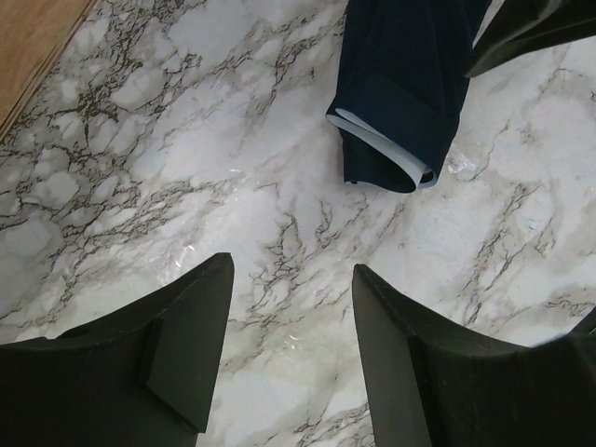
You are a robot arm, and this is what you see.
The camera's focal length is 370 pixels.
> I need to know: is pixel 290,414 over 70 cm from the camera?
No.
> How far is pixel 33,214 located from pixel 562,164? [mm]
~397 mm.
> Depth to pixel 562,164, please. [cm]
~27.7 cm.
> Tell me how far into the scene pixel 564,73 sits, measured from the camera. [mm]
~270 mm.
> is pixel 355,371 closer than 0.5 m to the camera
Yes.
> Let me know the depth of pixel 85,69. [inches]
~10.0 in.
